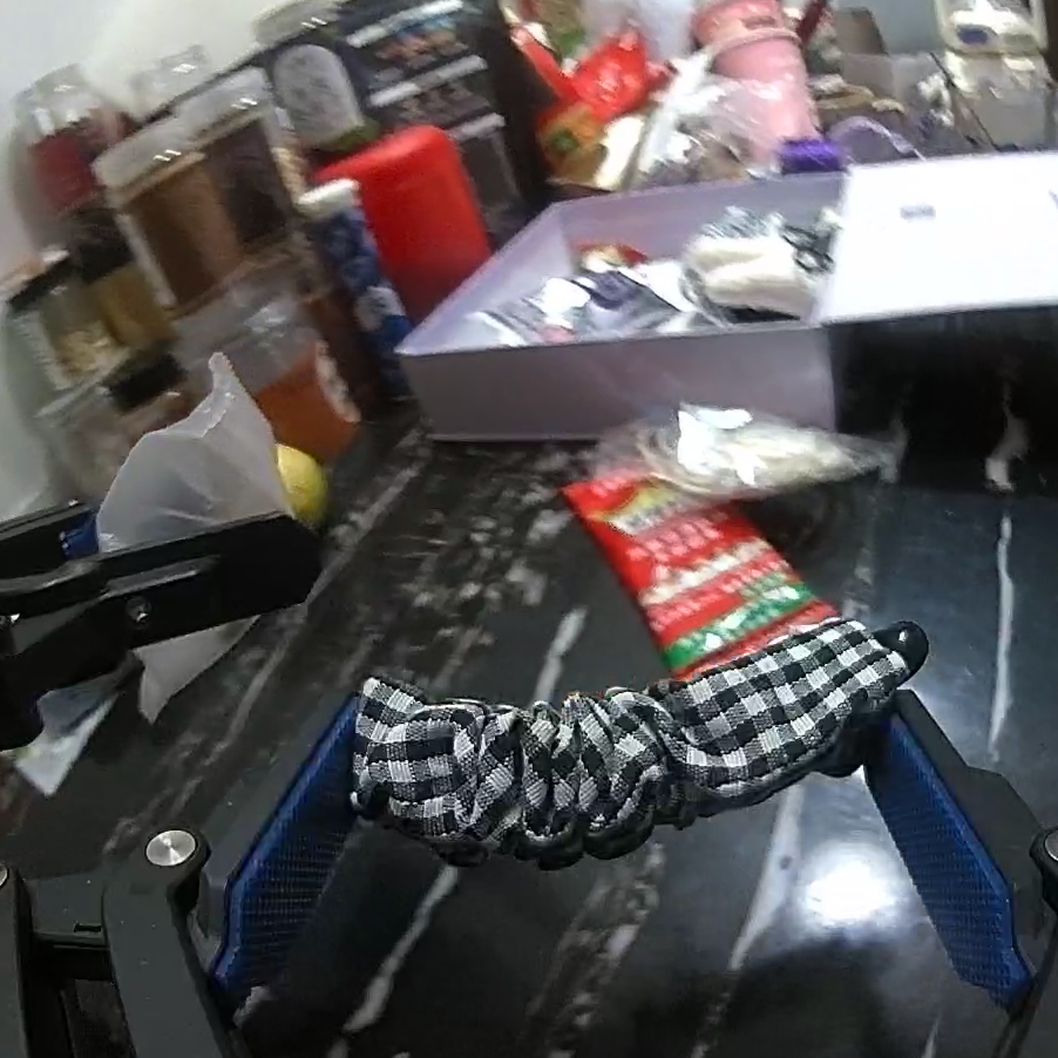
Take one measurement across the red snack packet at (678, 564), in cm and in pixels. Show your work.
True size ~ 5.2 cm
Endpoints: (632, 593), (748, 522)
Size in the image = sqrt((748 - 632)**2 + (593 - 522)**2) = 136 px
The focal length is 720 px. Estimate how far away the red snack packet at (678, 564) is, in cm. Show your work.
Distance = focal length * true size / size in the image = 720 * 5.2 / 136 = 27.5 cm
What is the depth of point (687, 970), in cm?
16.2
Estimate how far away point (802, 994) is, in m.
0.149
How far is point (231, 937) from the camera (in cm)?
6.0
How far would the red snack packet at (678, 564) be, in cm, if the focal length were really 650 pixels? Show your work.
Distance = focal length * true size / size in the image = 650 * 5.2 / 136 = 24.9 cm
